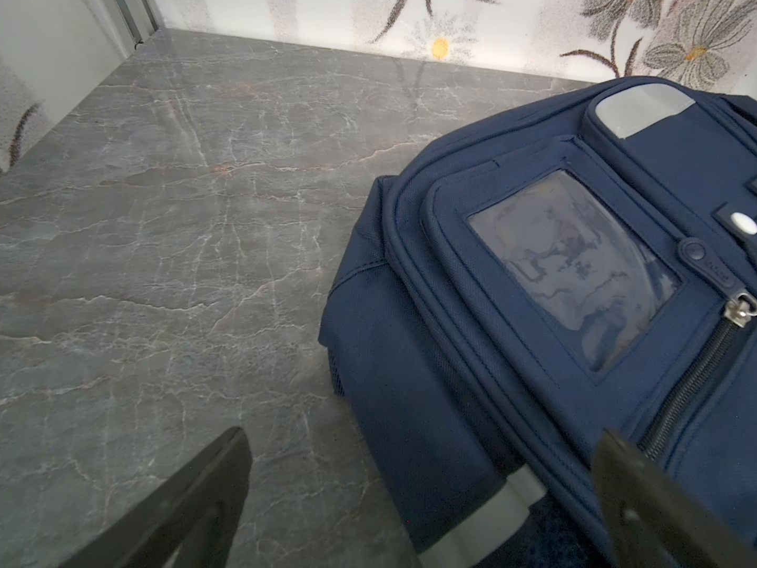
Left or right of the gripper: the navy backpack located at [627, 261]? right
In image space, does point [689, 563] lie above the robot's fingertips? no
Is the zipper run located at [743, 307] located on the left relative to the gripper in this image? no
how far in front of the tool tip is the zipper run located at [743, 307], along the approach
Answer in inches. 2.5 in
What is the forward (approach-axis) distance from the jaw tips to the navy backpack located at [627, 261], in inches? 3.2 in
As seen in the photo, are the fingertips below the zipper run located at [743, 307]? yes
